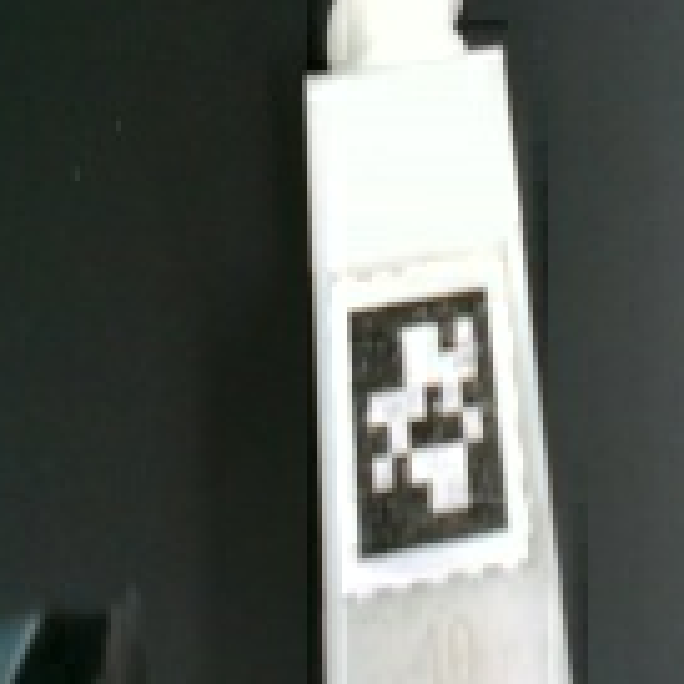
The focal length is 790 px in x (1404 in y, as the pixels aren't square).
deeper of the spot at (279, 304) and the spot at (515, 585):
The spot at (279, 304).
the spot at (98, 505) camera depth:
14.2 centimeters.
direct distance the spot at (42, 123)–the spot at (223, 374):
4.7 centimeters.
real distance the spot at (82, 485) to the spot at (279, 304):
3.7 centimeters.
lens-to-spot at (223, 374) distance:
14.5 centimeters.
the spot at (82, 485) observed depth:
14.3 centimeters.
